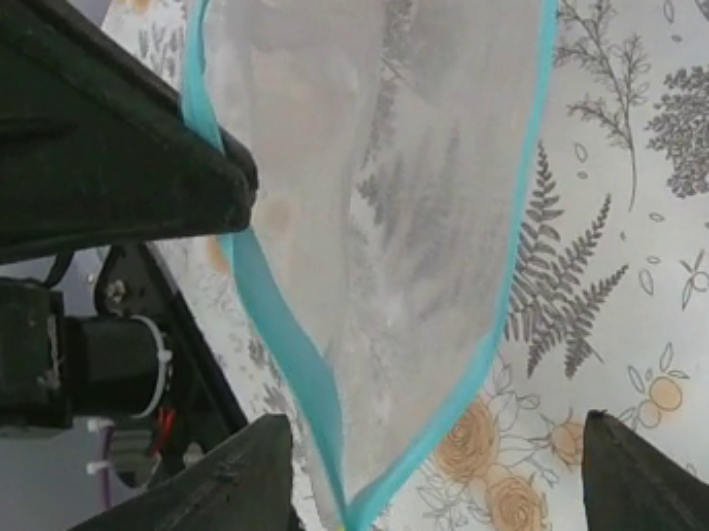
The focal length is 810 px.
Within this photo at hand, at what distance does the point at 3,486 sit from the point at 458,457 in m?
0.539

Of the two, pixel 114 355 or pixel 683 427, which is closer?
pixel 683 427

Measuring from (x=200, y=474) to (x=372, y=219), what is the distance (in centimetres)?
29.6

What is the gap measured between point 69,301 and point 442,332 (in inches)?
15.55

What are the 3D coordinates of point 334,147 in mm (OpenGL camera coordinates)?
(-9, 60, -426)

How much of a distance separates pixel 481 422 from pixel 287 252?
0.527 feet

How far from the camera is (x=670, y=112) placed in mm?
285

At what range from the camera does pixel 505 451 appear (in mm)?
324

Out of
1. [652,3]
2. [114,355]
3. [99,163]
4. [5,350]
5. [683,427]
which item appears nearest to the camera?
[99,163]

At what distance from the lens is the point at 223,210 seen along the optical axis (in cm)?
16.2

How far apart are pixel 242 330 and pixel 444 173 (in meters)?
0.170

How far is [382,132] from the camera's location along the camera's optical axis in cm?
40.0

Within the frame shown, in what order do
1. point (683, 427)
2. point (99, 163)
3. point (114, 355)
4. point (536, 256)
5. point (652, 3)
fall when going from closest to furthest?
point (99, 163) → point (683, 427) → point (652, 3) → point (536, 256) → point (114, 355)

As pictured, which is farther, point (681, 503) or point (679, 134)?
point (679, 134)

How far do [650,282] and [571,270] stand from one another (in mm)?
34

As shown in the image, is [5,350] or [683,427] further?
[5,350]

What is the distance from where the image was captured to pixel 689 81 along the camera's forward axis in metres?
0.281

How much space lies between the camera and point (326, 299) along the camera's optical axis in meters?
0.418

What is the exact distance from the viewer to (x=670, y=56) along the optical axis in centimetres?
28.8

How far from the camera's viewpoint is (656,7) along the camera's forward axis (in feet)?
0.966

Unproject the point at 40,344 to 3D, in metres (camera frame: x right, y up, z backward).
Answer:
(-0.165, -0.043, -0.445)

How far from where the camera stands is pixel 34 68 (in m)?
0.146

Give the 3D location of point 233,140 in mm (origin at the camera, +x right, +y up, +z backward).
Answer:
(-23, 24, -165)
